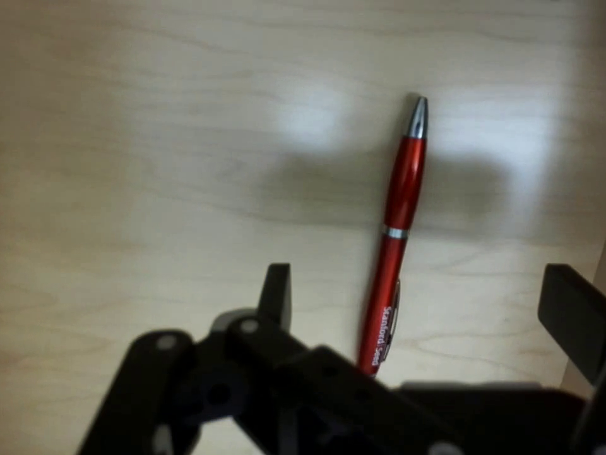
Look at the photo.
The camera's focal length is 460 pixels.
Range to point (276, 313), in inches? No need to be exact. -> 5
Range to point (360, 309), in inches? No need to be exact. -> 8
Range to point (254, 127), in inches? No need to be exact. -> 7
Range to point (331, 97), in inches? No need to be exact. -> 7
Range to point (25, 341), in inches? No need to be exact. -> 9
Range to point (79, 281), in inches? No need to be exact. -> 9
